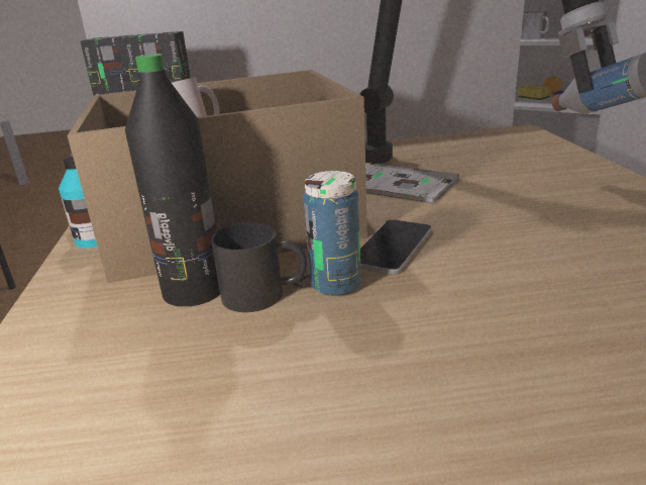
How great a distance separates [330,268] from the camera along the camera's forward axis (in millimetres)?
676

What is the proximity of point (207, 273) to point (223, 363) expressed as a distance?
0.472 ft

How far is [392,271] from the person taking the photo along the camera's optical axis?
2.424ft

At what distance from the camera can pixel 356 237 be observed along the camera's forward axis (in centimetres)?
67.6

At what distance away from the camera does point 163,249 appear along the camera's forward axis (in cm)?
66.2

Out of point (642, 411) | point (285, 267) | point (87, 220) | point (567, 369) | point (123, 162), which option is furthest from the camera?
point (87, 220)

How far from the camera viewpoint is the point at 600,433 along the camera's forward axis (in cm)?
47.7

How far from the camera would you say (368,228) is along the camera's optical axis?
0.880 metres

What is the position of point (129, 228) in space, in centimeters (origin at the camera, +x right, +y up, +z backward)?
(-27.3, 1.9, -74.1)

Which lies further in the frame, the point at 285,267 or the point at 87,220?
the point at 87,220

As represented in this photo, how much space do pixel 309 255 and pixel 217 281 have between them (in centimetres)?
13.0

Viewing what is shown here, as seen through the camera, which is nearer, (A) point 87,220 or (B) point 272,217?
(B) point 272,217

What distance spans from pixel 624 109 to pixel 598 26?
0.908m

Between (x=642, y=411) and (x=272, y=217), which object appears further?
(x=272, y=217)

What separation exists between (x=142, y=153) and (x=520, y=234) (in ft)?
1.843

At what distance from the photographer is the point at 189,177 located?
0.630m

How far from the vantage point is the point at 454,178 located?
1039 mm

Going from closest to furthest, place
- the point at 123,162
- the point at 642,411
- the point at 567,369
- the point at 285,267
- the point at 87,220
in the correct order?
the point at 642,411 < the point at 567,369 < the point at 123,162 < the point at 285,267 < the point at 87,220

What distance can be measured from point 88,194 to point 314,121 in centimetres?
32.5

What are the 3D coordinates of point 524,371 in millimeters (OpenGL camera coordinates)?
(204, -131, -554)

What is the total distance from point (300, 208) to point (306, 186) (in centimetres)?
14.9

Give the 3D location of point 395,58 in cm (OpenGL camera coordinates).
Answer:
(18.5, 47.4, -138.2)

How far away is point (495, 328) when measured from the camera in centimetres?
62.0
